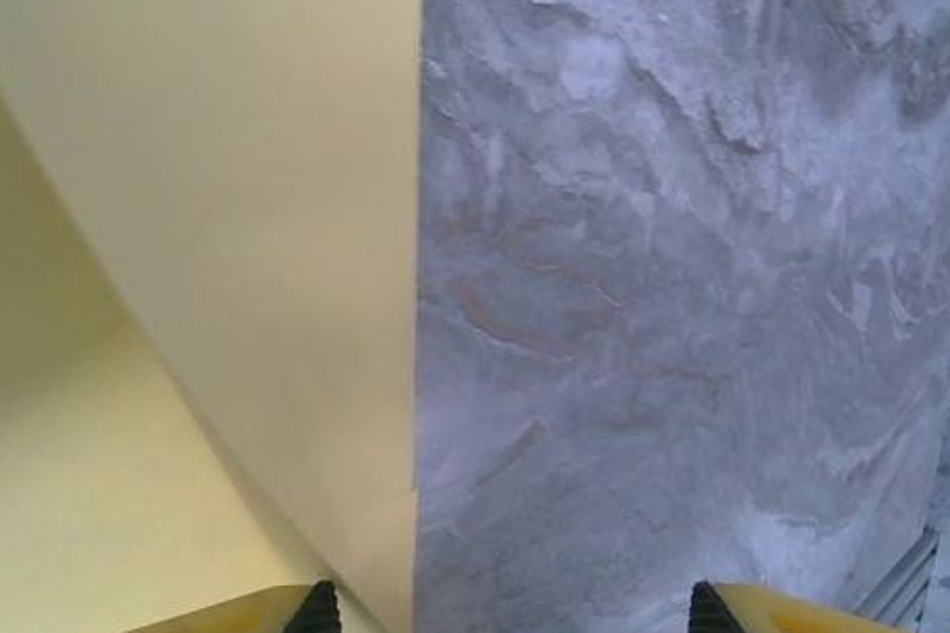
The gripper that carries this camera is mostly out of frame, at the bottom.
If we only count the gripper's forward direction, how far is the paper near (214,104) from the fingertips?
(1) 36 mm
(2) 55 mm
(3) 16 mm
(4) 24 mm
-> (2) 55 mm
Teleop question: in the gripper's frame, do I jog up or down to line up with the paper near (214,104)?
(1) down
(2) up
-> (2) up
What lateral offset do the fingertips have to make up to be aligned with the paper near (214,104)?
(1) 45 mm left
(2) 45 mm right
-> (1) 45 mm left
